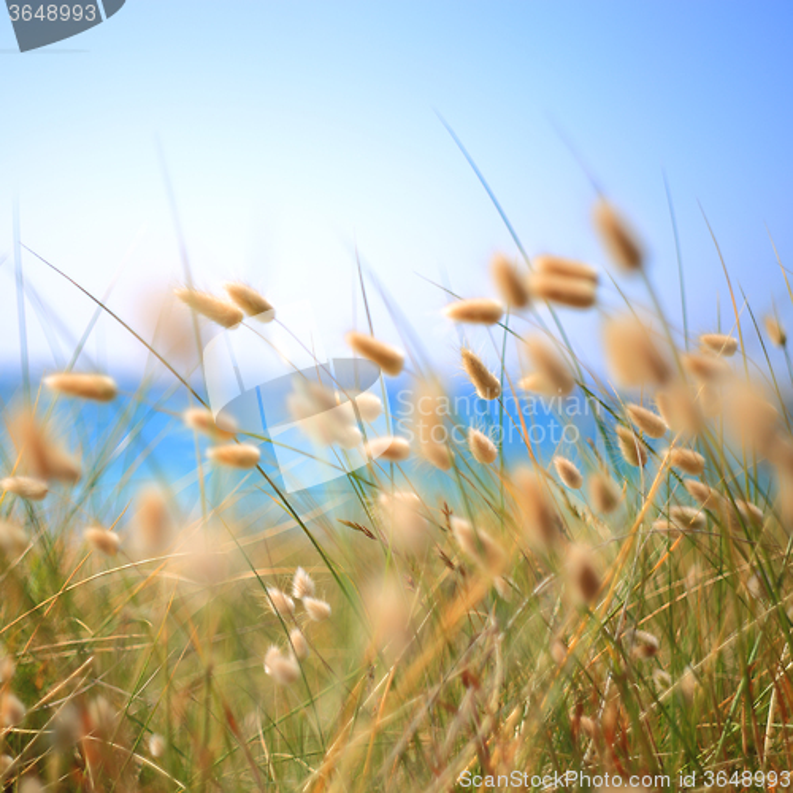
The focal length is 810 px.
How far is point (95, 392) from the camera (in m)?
0.328
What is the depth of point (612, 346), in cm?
28.6
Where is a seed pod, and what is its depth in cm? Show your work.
Pixel: (617, 238)
Edge pixels: (598, 202), (636, 270)
Apparent size = √((636 - 598)² + (270 - 202)²) = 78 px
Actual size ≈ 3.1 cm
Distance = focal length · actual size / apparent size = 810 · 3.1 / 78 = 32.2 cm
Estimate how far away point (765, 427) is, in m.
0.277
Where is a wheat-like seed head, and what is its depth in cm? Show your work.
Pixel: (83, 386)
Edge pixels: (43, 381), (118, 390)
Apparent size = √((118 - 43)² + (390 - 381)²) = 76 px
Actual size ≈ 3.1 cm
Distance = focal length · actual size / apparent size = 810 · 3.1 / 76 = 33.0 cm
